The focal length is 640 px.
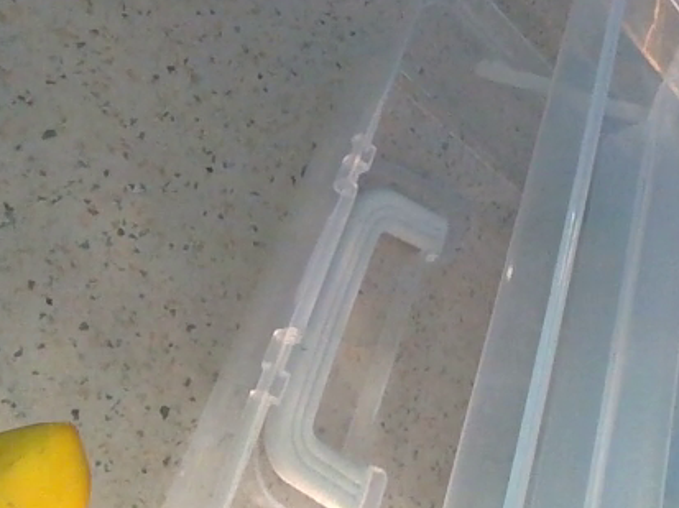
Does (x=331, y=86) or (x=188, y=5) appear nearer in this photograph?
(x=188, y=5)

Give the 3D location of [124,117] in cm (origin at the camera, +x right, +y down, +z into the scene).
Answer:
(-7.2, -4.6, 22.1)

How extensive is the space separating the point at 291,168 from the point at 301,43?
55 millimetres

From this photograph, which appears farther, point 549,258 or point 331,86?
point 331,86

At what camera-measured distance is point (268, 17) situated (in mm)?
259

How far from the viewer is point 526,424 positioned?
138mm

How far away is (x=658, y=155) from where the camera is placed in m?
0.210

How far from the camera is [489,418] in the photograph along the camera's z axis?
14.4cm

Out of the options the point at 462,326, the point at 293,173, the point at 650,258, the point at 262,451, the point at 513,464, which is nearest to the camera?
the point at 513,464

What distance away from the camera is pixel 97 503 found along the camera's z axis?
8.06 inches

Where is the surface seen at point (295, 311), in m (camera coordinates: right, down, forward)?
(-0.017, 0.022, 0.252)

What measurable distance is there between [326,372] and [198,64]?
12.7 cm

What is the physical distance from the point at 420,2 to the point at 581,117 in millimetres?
170

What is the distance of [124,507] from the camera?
8.22 inches

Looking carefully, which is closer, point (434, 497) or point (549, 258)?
point (549, 258)

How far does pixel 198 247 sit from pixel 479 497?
0.444 feet

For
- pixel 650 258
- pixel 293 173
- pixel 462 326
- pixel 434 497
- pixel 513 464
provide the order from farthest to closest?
pixel 462 326
pixel 434 497
pixel 293 173
pixel 650 258
pixel 513 464

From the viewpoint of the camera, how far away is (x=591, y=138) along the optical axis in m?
0.163

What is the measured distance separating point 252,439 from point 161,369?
4.3cm

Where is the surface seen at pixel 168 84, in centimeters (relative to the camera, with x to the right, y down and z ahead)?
(-6.0, -6.0, 23.1)

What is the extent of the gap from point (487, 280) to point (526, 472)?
0.626ft

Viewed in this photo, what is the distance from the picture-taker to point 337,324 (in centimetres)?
26.3

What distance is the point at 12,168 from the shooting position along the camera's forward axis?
7.85 inches
